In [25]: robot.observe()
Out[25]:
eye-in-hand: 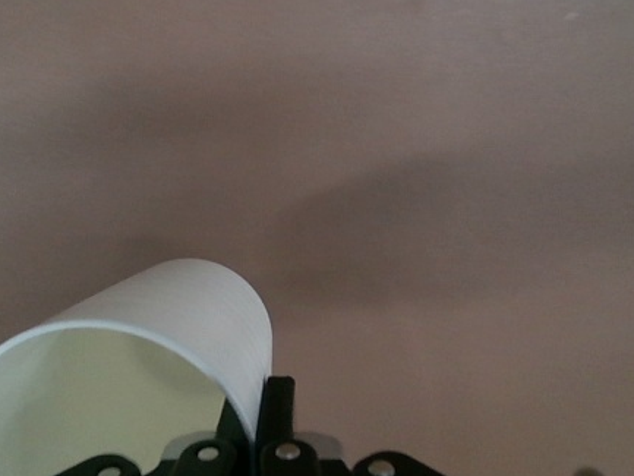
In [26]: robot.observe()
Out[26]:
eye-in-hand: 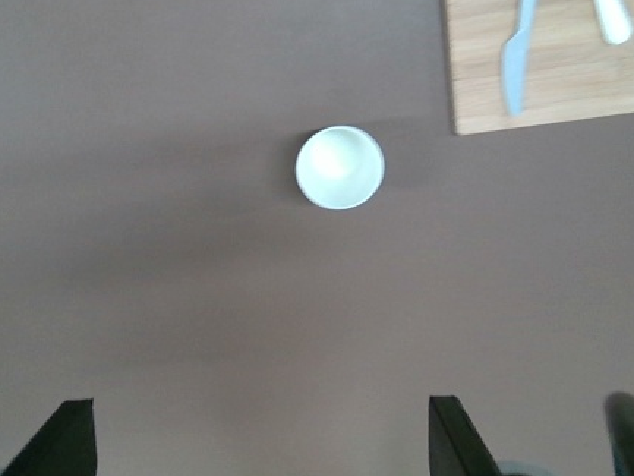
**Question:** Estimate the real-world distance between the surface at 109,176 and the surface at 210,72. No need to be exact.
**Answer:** ~16 centimetres

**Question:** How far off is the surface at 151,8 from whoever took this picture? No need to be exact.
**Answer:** ~54 centimetres

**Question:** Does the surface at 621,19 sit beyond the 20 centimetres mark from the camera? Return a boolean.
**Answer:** True

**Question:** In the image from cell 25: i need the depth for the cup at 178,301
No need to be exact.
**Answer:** ~15 centimetres

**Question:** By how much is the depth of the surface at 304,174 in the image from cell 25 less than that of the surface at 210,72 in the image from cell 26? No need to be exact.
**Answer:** 29 centimetres

